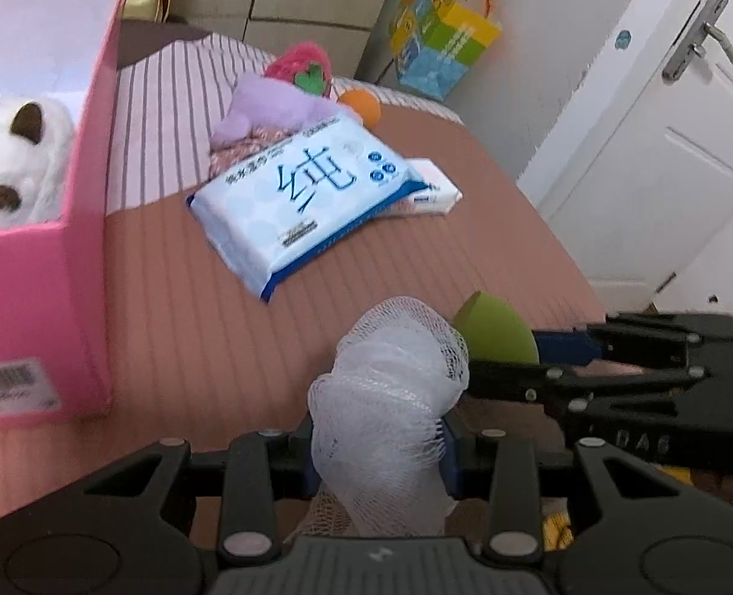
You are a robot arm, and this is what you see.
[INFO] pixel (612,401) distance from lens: 14.8 centimetres
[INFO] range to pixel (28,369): 11.7 centimetres
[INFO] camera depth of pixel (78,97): 28.4 centimetres
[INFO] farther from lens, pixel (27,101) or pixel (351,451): pixel (27,101)
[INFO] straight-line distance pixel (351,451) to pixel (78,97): 34.5 centimetres
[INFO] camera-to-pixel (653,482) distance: 7.0 centimetres
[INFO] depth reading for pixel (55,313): 10.5 centimetres
